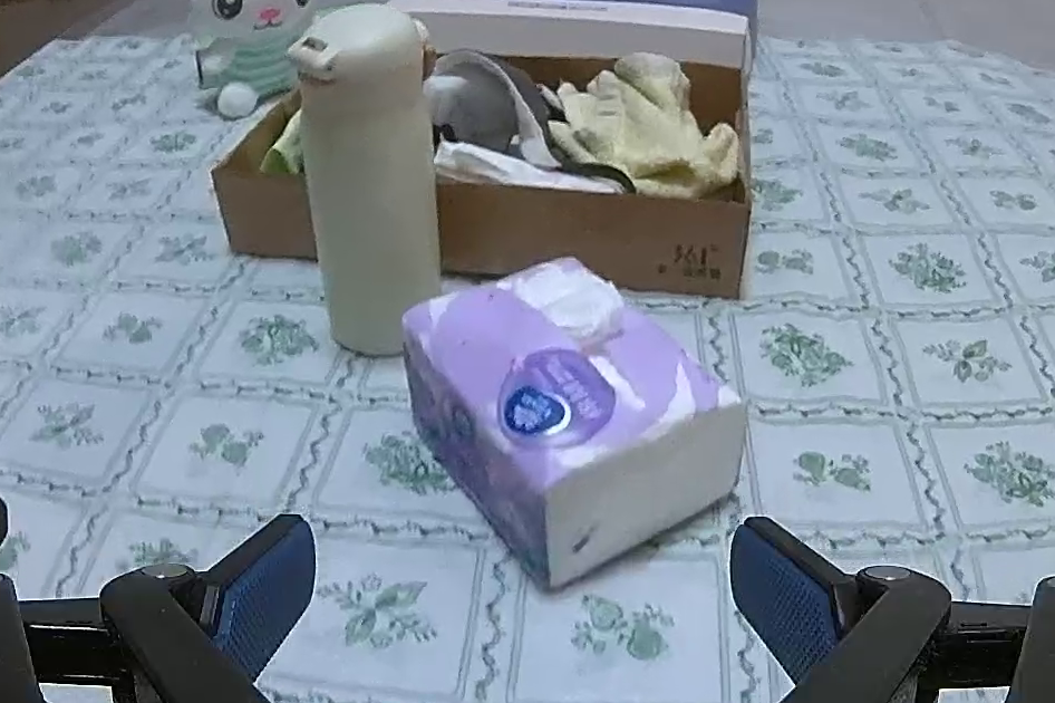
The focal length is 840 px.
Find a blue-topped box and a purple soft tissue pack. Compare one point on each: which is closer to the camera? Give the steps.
Blue-topped box: at (510, 3), depth: about 76.3 cm
Purple soft tissue pack: at (583, 432), depth: about 30.7 cm
Compare the depths: 30.7 < 76.3
Closer to the camera: purple soft tissue pack
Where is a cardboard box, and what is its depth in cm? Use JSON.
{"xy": [665, 246], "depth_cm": 47.3}
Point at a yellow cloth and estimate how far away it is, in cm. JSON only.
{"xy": [634, 119], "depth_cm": 54.8}
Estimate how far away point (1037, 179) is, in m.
0.582
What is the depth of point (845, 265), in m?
0.504
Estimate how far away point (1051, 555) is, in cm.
32.0
